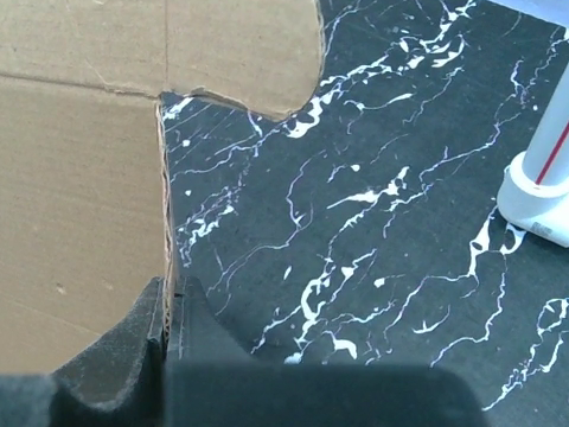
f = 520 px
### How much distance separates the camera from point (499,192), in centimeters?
34.6 cm

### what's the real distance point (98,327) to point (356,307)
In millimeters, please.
184 mm

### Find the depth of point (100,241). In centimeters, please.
16.9 cm

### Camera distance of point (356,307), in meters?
0.337 m

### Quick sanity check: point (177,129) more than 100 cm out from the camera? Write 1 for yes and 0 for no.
0

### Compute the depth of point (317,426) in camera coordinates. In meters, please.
0.031 m

